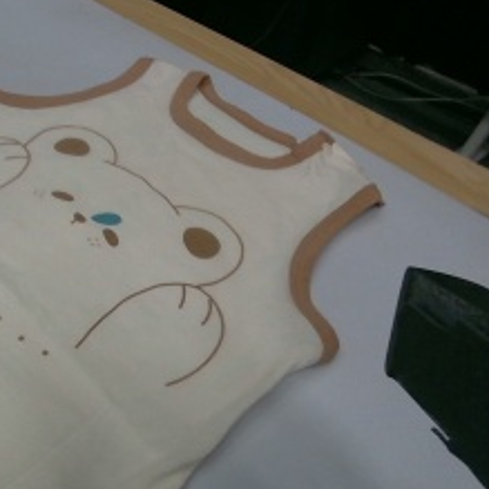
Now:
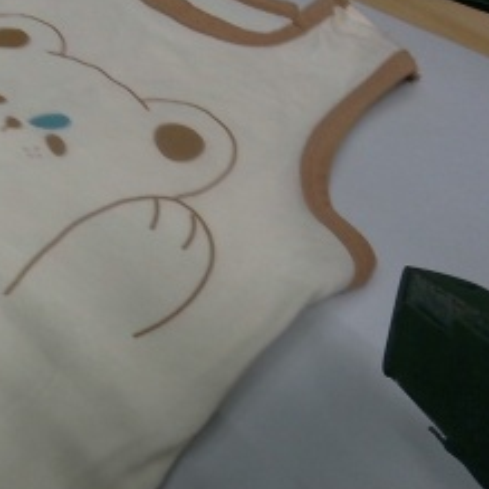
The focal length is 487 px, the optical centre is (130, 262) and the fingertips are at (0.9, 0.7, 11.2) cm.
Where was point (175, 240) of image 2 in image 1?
[196, 317]
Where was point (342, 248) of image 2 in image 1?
[315, 334]
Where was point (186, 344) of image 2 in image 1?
[202, 393]
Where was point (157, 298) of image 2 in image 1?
[182, 359]
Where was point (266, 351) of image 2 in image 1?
[258, 403]
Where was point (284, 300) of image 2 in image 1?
[272, 368]
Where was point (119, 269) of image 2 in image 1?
[156, 335]
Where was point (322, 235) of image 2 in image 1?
[302, 323]
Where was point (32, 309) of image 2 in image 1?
[95, 359]
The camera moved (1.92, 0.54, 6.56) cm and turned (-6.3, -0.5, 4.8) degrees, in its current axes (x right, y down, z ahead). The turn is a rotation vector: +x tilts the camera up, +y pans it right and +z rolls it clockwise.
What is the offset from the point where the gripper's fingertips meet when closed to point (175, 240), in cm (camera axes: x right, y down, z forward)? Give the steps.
Match in image 1: (196, 317)
Lens distortion: small
Without the rotation = (196, 317) rotated by (6.3, 0.5, -4.8) degrees = (202, 257)
Parallax in x = 202 - 175 = 27 px
Pixels from centre = 202 - 130 = 72 px
Depth = (focal length * move right - pixels from centre * move ahead) / parallax = (487 * 1.92 - 72 * 6.56) / 27 = (935.04 - 472.32) / 27 = 462.72 / 27 = 17.1 cm
Right of the camera = (x - centre x) * depth / focal length = (175 - 130) * 17.1 / 487 = 1.6 cm
Down from the camera = (y - centre y) * depth / focal length = (240 - 262) * 17.1 / 487 = -0.8 cm
From the fingertips = (right, down, depth) - fingertips = (1.6, -0.8, 17.1) - (0.9, 0.7, 11.2) = (0.7, -1.5, 5.9) cm
Would closing now pinch that exact spot? no
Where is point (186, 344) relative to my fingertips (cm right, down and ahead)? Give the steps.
Match in image 1: (202, 393)
Lens distortion: small
Without the rotation = (202, 393) rotated by (6.3, 0.5, -4.8) degrees = (213, 331)
Parallax in x = 213 - 186 = 27 px
Pixels from centre = 213 - 130 = 83 px
Depth = (focal length * move right - pixels from centre * move ahead) / parallax = (487 * 1.92 - 83 * 6.56) / 27 = (935.04 - 544.48) / 27 = 390.56 / 27 = 14.5 cm
Right of the camera = (x - centre x) * depth / focal length = (186 - 130) * 14.5 / 487 = 1.7 cm
Down from the camera = (y - centre y) * depth / focal length = (344 - 262) * 14.5 / 487 = 2.4 cm
From the fingertips = (right, down, depth) - fingertips = (1.7, 2.4, 14.5) - (0.9, 0.7, 11.2) = (0.8, 1.7, 3.3) cm
Would closing now pinch that exact spot? no
